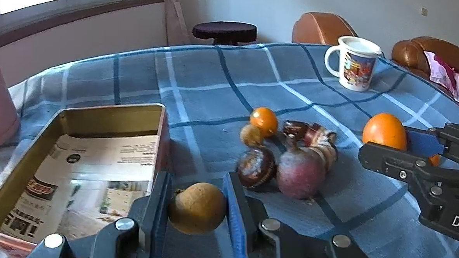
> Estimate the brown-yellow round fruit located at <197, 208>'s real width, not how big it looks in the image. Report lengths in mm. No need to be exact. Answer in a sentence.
To fit around the brown-yellow round fruit located at <197, 208>, the fingers should spread 27 mm.
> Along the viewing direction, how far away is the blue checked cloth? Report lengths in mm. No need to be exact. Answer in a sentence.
In camera coordinates, the blue checked cloth has a depth of 431 mm.
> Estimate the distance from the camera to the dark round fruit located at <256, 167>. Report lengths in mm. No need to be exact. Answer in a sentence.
The dark round fruit located at <256, 167> is at a depth of 210 mm.
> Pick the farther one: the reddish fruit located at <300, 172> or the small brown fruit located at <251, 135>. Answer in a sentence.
Comparing the small brown fruit located at <251, 135> and the reddish fruit located at <300, 172>, the more distant object is the small brown fruit.
